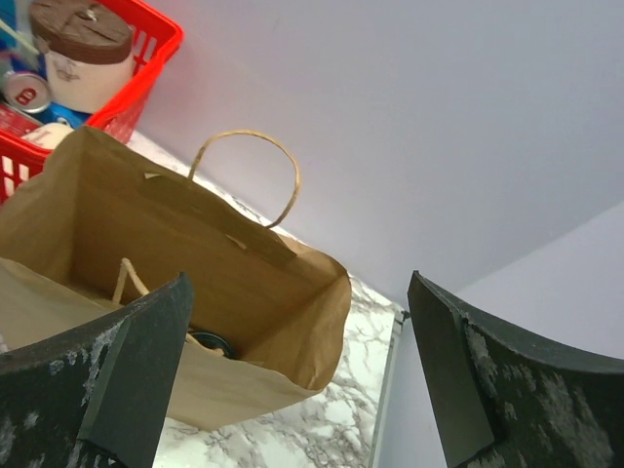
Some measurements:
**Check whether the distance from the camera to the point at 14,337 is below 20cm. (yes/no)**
no

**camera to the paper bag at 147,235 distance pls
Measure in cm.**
39.6

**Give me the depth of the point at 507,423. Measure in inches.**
2.9

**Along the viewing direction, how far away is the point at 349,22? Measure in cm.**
49.2

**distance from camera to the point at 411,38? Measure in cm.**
48.2

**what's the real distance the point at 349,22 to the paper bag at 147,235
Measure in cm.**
36.5

